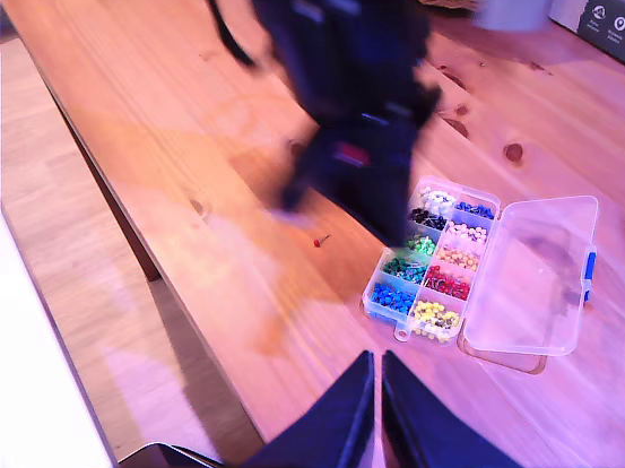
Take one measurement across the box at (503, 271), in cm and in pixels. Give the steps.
Actual size ~ 13.2 cm
Edges: (381, 257), (590, 282)
Apparent size = sqrt((590 - 381)**2 + (282 - 257)**2) = 210 px
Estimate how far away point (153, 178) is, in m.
0.401
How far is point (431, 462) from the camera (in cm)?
8.0
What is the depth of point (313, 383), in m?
0.306
